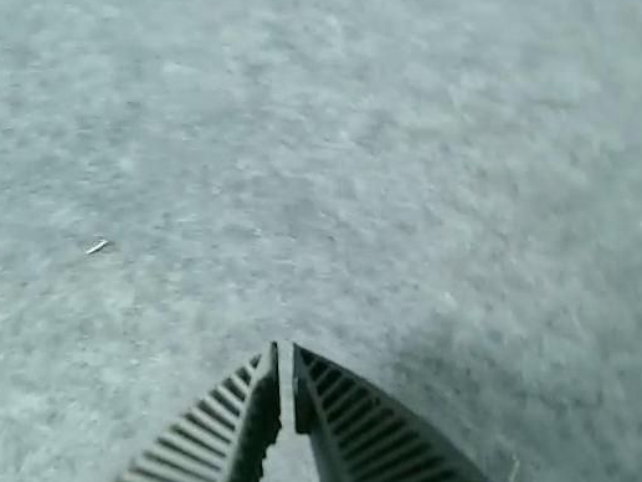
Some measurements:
Is the surface at <551, 116> in excess of 10 centimeters from the lens? (Y/N)
Y
Depth of the surface at <91, 16> from the viewer? (Unit: centimeters) Round it.
20 centimeters
What is the distance between the camera and the surface at <443, 35>? (Unit: centimeters) Round it.
19 centimeters
